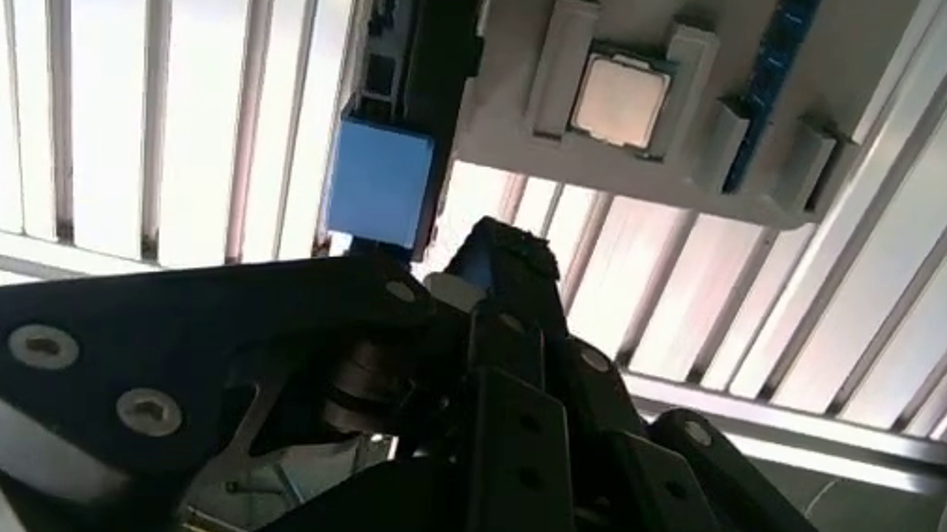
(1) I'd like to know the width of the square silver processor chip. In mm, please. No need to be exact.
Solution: around 32 millimeters
